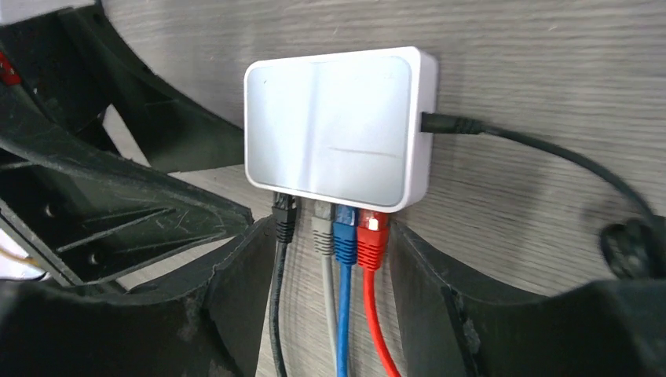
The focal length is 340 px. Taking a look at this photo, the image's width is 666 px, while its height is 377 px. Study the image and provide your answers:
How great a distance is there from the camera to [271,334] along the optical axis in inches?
9.05

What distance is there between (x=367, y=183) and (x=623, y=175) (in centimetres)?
9.4

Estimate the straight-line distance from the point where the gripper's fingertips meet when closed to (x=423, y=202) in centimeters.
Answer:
4.9

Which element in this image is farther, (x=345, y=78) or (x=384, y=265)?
(x=384, y=265)

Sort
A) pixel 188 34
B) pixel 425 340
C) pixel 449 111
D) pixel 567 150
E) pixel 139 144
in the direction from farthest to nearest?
1. pixel 188 34
2. pixel 139 144
3. pixel 449 111
4. pixel 567 150
5. pixel 425 340

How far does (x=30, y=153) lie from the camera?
11.9cm

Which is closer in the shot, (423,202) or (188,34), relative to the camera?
(423,202)

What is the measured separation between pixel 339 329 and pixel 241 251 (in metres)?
0.105

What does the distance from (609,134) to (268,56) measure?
0.574ft

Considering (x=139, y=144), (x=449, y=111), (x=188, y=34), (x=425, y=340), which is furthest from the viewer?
(x=188, y=34)

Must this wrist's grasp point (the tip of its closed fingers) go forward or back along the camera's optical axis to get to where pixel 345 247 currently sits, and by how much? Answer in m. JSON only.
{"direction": "forward", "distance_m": 0.024}

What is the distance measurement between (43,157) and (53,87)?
0.200 feet

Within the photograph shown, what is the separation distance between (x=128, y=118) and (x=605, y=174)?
0.234m

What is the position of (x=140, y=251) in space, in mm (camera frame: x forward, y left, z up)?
(164, 94, -30)

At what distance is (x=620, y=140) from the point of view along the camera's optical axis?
11.8cm

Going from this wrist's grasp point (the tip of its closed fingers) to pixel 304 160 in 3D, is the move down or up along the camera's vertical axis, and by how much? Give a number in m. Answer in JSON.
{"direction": "up", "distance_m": 0.032}

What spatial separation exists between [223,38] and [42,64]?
4.10 inches

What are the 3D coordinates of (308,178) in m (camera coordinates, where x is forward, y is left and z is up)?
(0.173, 0.014, 0.006)

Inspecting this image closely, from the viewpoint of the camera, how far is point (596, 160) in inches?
4.83

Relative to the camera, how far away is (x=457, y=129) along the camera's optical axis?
137mm

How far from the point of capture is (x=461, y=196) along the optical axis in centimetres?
15.3

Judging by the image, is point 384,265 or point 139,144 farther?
point 139,144

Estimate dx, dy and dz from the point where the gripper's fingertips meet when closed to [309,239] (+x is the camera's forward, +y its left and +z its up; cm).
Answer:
(6.0, 1.2, -1.4)

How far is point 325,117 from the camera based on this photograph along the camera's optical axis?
161 mm

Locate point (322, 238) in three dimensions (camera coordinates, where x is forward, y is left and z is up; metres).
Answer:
(0.182, 0.007, -0.026)

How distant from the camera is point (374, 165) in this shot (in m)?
0.150

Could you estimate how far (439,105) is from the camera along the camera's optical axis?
153 mm
